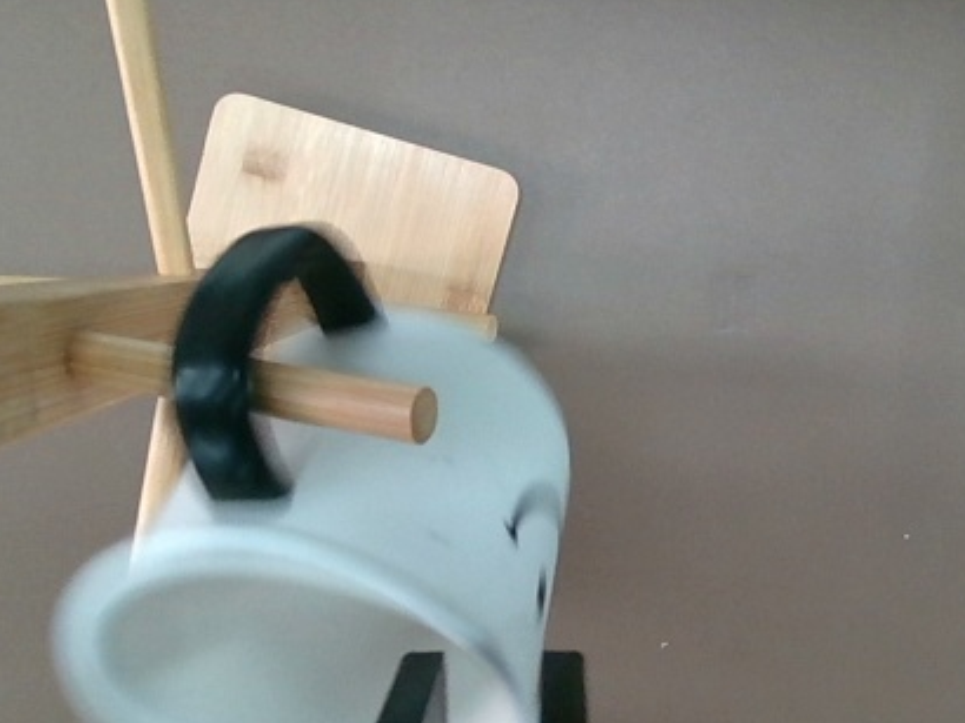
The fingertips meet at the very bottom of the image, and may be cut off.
<question>I'm teleoperating. How do I nudge the gripper in its own frame to get to the cup?</question>
<answer>53 millimeters left, 5 millimeters up and 14 millimeters forward</answer>
